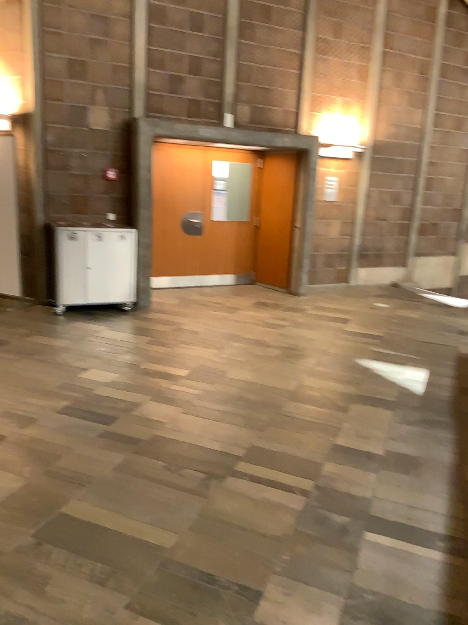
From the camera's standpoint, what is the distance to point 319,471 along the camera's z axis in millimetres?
2934

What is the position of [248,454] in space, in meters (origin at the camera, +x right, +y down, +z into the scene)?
(0.09, 0.88, 3.08)

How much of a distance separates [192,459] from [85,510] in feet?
2.31

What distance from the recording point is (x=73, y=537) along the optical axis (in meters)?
2.29

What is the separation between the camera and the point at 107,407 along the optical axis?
360 cm

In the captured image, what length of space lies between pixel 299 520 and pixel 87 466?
1.18 meters

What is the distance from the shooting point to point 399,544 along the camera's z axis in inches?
92.7

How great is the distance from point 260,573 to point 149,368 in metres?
2.49

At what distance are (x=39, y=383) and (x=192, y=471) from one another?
1717mm

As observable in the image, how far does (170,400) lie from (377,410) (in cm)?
151

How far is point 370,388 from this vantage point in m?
4.19

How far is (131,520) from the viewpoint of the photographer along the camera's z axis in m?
2.42

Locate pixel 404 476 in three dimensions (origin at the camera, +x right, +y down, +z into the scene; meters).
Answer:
(0.97, 0.96, 2.94)

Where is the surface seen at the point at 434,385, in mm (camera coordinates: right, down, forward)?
(1673, 666, 4320)

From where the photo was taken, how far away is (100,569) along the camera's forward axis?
2.12m

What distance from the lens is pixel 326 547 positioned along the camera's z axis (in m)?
2.32

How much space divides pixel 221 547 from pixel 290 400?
67.5 inches

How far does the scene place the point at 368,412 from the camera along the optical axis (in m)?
3.73
